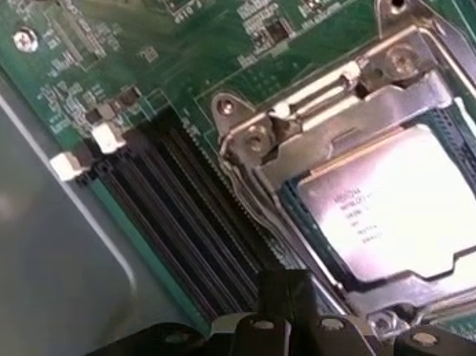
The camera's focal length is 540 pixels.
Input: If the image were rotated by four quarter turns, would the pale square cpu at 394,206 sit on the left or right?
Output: right
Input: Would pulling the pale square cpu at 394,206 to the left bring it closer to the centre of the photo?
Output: yes
